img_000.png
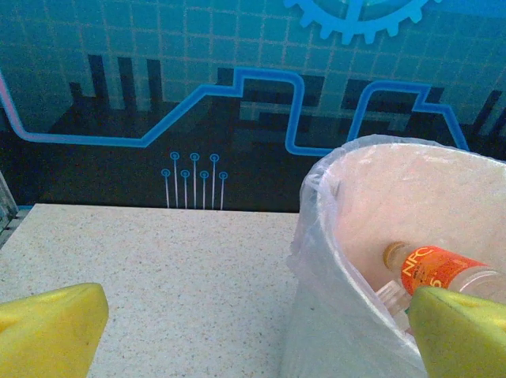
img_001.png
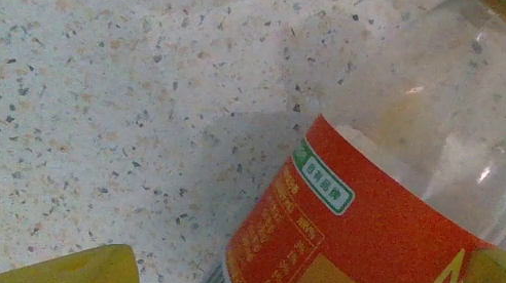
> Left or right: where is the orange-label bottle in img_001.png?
right
